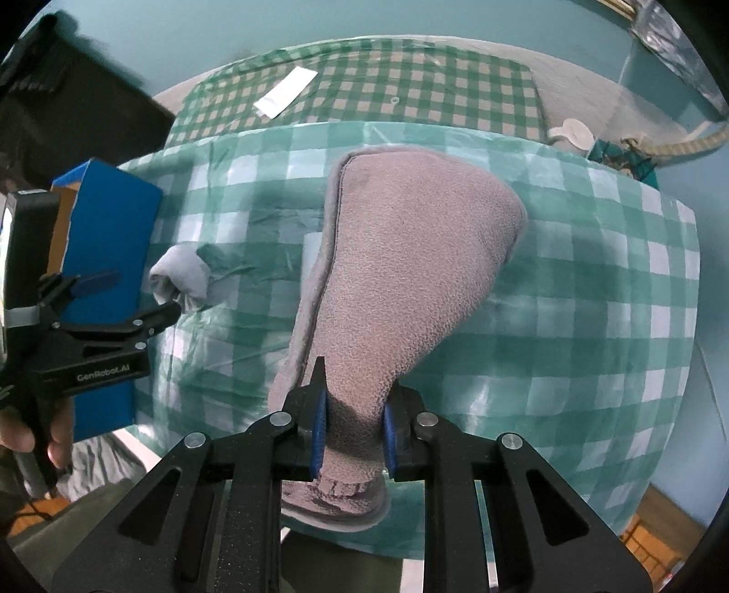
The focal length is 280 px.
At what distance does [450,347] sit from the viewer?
0.614 ft

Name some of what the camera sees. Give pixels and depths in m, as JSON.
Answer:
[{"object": "table", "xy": [240, 304], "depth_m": 0.229}, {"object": "mauve fleece slipper", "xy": [410, 274], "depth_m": 0.114}]

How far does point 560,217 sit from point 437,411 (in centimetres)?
17.9

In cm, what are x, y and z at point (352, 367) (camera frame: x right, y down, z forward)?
(0.0, 2.8, 10.6)

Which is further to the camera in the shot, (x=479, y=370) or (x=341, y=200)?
(x=479, y=370)

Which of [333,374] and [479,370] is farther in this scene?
[479,370]

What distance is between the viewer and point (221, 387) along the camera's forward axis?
0.23 metres

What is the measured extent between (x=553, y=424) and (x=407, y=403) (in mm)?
168

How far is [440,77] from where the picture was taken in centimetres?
53.5

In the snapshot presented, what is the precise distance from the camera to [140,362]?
0.400 feet

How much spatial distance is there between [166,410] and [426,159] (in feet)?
1.11

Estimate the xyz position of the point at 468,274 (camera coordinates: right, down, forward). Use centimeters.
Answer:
(4.8, -0.9, 11.1)

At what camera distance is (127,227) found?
9.02 inches

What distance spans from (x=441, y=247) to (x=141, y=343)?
16.6cm

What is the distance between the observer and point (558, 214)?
0.568ft

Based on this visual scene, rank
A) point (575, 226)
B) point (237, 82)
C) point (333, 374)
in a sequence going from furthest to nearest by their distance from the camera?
point (237, 82) → point (575, 226) → point (333, 374)

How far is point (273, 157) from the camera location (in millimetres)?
233

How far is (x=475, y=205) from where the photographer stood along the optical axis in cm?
11.9
